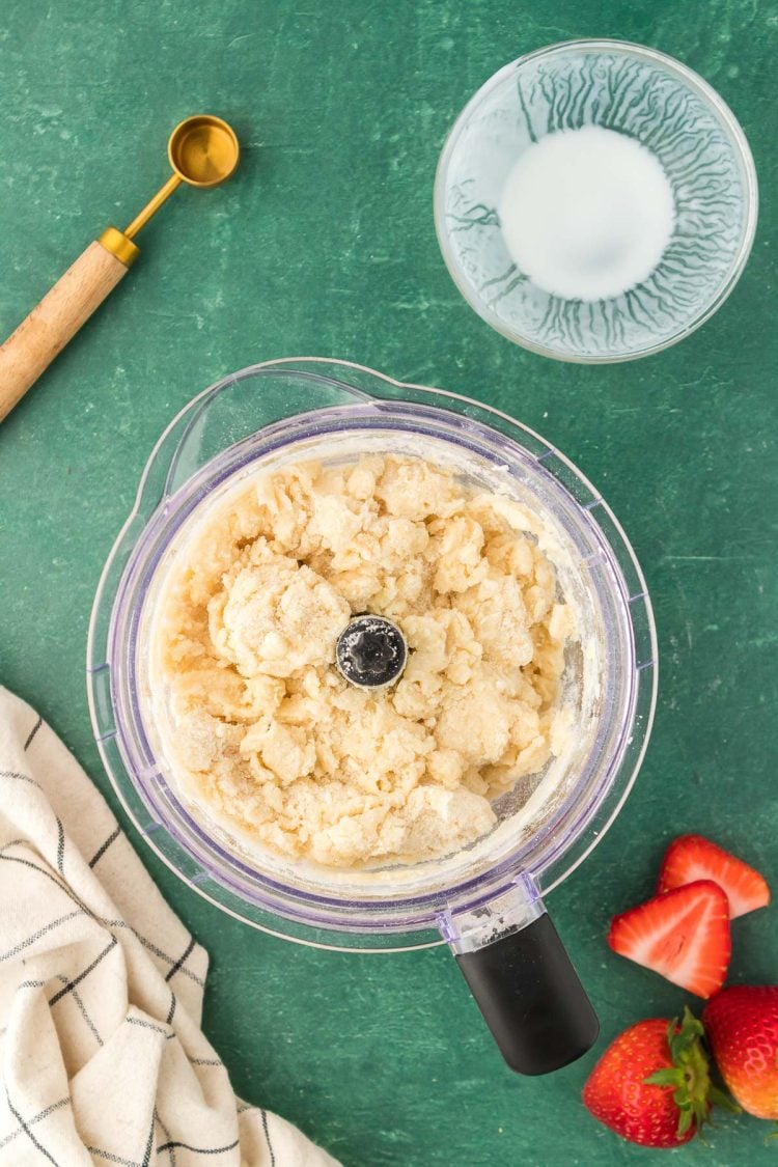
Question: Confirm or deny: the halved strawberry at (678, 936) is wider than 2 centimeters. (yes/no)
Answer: Yes

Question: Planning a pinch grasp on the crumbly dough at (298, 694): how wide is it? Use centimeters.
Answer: 14.8 centimeters

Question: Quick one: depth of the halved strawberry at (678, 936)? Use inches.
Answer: 23.7 inches

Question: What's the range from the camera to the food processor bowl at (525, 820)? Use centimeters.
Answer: 58.6 centimeters

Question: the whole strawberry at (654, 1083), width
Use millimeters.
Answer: 45 millimeters

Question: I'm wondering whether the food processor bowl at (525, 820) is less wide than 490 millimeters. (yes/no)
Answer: Yes

